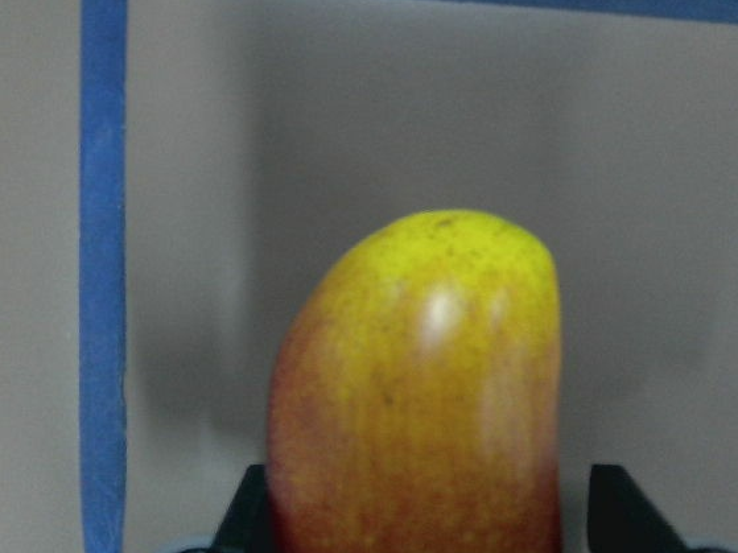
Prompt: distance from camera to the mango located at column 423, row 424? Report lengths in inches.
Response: 4.6 inches

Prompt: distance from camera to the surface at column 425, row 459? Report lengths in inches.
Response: 4.6 inches

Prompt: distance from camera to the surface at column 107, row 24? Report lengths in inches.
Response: 6.2 inches

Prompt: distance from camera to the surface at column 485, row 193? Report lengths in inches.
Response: 6.4 inches

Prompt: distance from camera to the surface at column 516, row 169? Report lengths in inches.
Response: 6.3 inches

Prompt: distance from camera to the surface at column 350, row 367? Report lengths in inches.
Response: 4.8 inches

